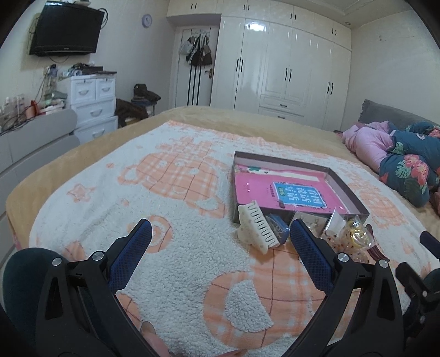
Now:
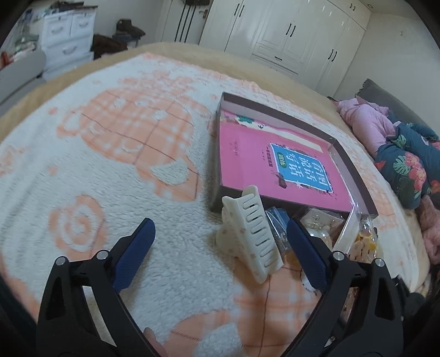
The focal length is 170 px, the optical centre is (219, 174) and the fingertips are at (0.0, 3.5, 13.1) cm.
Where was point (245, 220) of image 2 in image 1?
[250, 215]
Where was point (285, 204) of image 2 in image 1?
[279, 211]
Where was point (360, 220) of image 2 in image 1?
[348, 219]
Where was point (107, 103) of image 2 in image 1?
[153, 164]
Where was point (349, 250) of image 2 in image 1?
[337, 237]
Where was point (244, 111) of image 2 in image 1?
[252, 163]
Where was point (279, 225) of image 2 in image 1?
[275, 223]
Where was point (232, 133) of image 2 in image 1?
[244, 179]
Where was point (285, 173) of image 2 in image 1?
[284, 199]
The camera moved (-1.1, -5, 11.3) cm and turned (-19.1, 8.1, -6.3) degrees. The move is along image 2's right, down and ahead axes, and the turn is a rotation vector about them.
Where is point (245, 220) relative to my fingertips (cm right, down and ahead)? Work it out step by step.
Same point in image 1: (250, 215)
Lens distortion: small
With the camera's turn undone = (250, 215) rotated by (19.1, -8.1, 6.3) degrees = (224, 159)
Disparity in y = 159 − 220 = -61 px
Pixels from centre = 159 − 174 = -15 px
Depth = (focal length × move down − pixels from centre × move ahead) ÷ disparity = (170 × (-5) − (-15) × 11.3) ÷ (-61) = (-850 − (-169.5)) ÷ (-61) = -680.5 ÷ (-61) = 11.2 cm
Right of the camera = (x − centre x) × depth ÷ focal length = (245 − 219) × 11.2 ÷ 170 = 1.7 cm
Down from the camera = (y − centre y) × depth ÷ focal length = (220 − 174) × 11.2 ÷ 170 = 3.0 cm
From the fingertips = (right, down, depth) − fingertips = (1.7, 3.0, 11.2) − (0.0, 3.5, 13.1) = (1.7, -0.5, -1.9) cm
Between the fingers? yes
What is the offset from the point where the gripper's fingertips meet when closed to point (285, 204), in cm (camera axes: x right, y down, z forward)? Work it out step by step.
Same point in image 1: (279, 211)
Lens distortion: small
With the camera's turn undone = (279, 211) rotated by (19.1, -8.1, 6.3) degrees = (251, 158)
Disparity in y = 158 − 204 = -46 px
Pixels from centre = 158 − 174 = -16 px
Depth = (focal length × move down − pixels from centre × move ahead) ÷ disparity = (170 × (-5) − (-16) × 11.3) ÷ (-46) = (-850 − (-180.8)) ÷ (-46) = -669.2 ÷ (-46) = 14.5 cm
Right of the camera ≈ 6.0 cm
Down from the camera ≈ 2.7 cm
From the fingertips = (right, down, depth) − fingertips = (6.0, 2.7, 14.5) − (0.0, 3.5, 13.1) = (6.0, -0.8, 1.4) cm
Between the fingers? no
